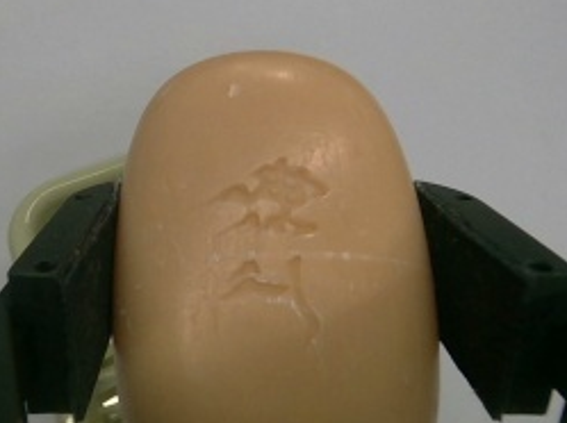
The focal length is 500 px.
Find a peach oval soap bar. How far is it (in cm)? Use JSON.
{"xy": [276, 339], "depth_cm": 6.7}
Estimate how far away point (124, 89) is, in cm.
23.6
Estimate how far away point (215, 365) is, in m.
0.07
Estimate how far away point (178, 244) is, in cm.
7.3
